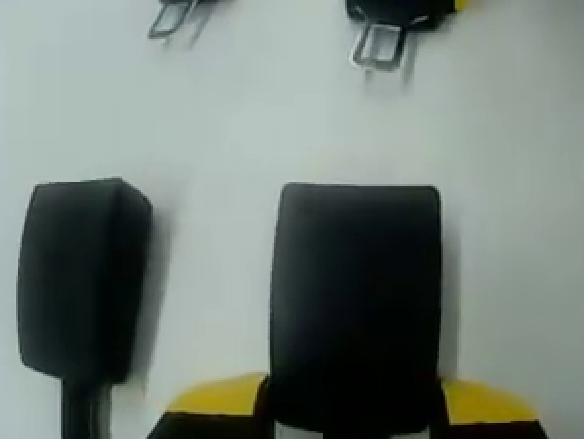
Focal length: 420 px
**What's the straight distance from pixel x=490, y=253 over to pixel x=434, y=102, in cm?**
Approx. 7.0 cm

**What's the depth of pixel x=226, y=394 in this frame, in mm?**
Approx. 99 mm

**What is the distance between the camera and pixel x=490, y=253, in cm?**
Approx. 13.8 cm

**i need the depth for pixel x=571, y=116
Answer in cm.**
Approx. 15.2 cm

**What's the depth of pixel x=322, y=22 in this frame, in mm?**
Approx. 196 mm

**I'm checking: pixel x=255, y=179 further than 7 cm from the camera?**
Yep

